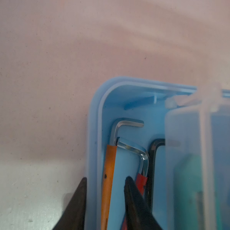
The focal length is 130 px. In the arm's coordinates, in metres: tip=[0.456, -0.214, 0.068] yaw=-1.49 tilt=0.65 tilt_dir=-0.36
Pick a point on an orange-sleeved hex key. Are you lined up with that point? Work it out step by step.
Orange-sleeved hex key: at (108, 169)
Spot straight below the gripper: (89, 167)
Gap right in the picture ≈ 0.019 m
Gap up in the picture ≈ -0.001 m
Picture right, in the arm's axes = (cos(yaw), sin(yaw)) = (cos(-1.49), sin(-1.49)) = (0.081, -0.997)
Picture up, in the arm's axes = (-sin(yaw), cos(yaw)) = (0.997, 0.081)
Move = gap right × picture right + gap up × picture up = 0.019 × (0.081, -0.997) + (-0.001) × (0.997, 0.081) = (0.001, -0.019) m
New position = tip + move = (0.456, -0.214) + (0.001, -0.019) = (0.457, -0.233) m
Distance to move = √(0.001² + (-0.019)²) = 0.019 m
Lined up (within 0.02 m)? 0.019 < 0.02, so yes
